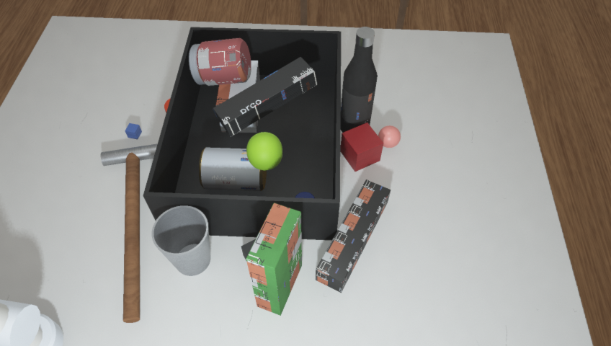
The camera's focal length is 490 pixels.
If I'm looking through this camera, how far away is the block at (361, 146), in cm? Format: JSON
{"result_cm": 88.7}
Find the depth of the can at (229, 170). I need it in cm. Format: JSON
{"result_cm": 84.2}
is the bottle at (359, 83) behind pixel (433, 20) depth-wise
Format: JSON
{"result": false}
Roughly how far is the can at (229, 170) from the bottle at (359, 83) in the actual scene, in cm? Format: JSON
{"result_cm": 27.0}
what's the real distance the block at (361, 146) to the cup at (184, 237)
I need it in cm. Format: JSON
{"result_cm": 34.6}
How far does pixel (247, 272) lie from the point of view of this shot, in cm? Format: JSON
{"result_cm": 80.7}
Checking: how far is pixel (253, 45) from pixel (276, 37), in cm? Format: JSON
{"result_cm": 5.3}
